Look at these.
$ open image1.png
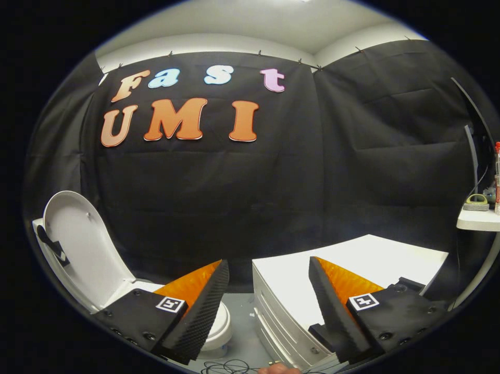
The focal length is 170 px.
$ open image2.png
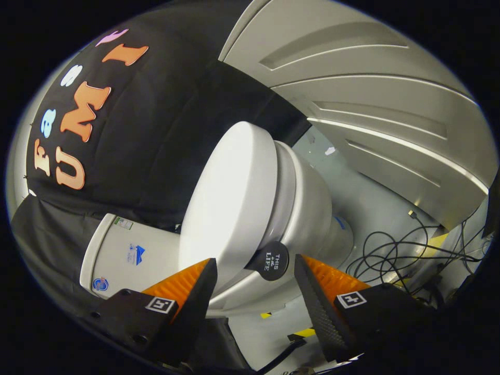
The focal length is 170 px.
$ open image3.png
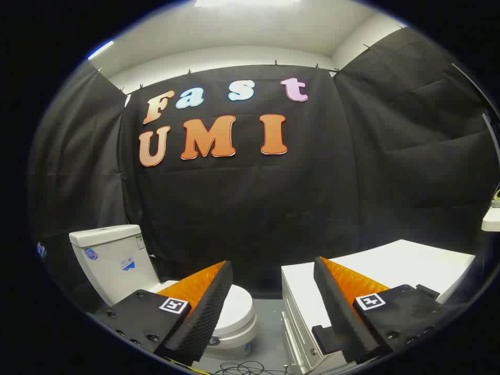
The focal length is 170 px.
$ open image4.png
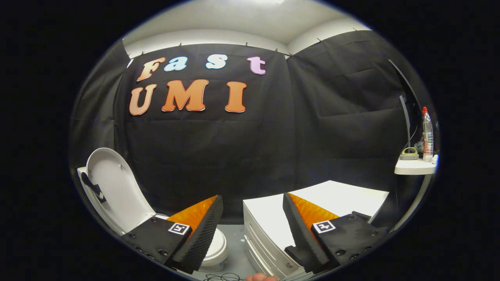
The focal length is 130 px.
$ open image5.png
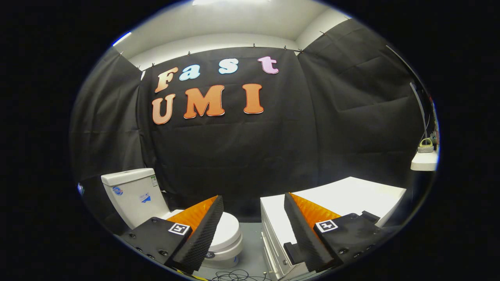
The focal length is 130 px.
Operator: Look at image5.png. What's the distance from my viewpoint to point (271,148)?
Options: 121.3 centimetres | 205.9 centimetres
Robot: 121.3 centimetres
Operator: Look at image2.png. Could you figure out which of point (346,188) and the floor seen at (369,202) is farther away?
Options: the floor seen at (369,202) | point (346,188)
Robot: point (346,188)
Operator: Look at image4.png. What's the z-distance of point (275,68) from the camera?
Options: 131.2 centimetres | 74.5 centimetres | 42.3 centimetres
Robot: 131.2 centimetres
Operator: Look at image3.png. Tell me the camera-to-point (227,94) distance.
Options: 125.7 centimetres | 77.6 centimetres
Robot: 125.7 centimetres
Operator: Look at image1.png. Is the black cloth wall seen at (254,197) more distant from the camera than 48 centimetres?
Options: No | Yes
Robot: Yes
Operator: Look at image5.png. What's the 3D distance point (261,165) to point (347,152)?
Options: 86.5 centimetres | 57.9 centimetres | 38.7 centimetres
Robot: 86.5 centimetres
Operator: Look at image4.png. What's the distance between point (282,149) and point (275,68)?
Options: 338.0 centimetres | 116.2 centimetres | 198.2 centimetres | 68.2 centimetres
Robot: 116.2 centimetres
